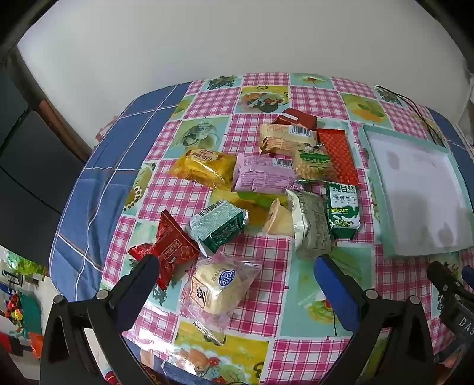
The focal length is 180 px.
If the red packet located at (293,116) and the yellow packet located at (208,167) traded places, would the yellow packet located at (208,167) then be on the left or right of the red packet located at (293,116) in the photo?
=> right
If this photo were turned upside down, which would then appear higher in it: the pink packet located at (257,174) or the red packet located at (293,116)?
=> the pink packet
If a waterline drawn on the image rose steadily from its bottom edge, which of the green packet located at (343,205) or the red packet located at (293,116) would it reach last?
=> the red packet
Once the image is turned upside down by a half-turn rotation, is the yellow packet located at (208,167) on the right or left of the green packet located at (343,205)?
=> right
